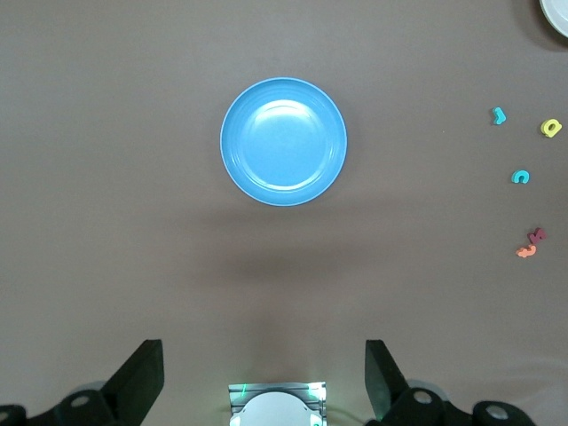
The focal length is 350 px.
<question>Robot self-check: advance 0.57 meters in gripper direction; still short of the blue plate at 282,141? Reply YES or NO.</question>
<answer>NO</answer>
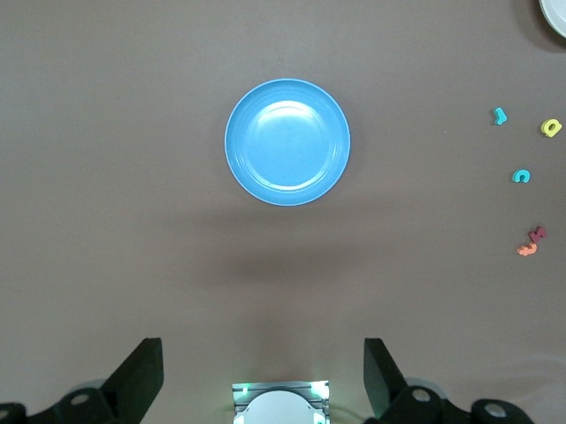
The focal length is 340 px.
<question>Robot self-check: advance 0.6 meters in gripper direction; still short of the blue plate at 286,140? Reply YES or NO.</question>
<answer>NO</answer>
